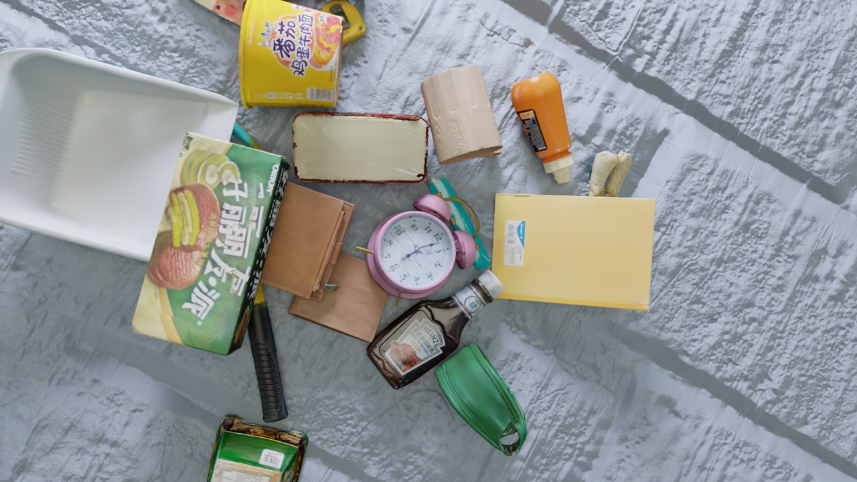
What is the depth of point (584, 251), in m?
0.804
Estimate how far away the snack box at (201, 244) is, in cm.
71.7
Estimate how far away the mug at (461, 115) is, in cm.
78.8
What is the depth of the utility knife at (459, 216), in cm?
83.2
